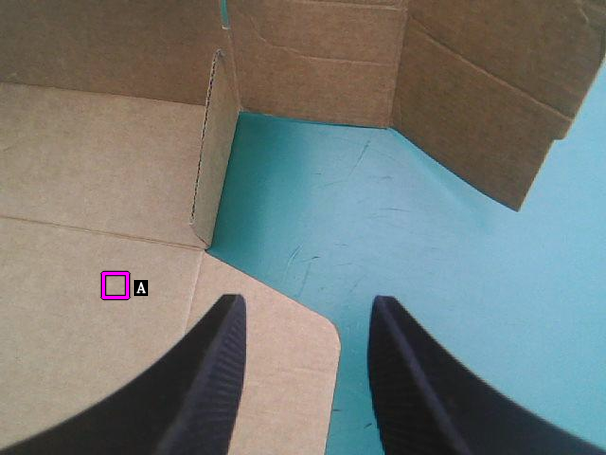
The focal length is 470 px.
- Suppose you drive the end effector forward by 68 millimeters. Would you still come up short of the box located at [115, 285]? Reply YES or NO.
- YES
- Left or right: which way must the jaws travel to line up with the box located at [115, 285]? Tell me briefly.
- Easy: left.
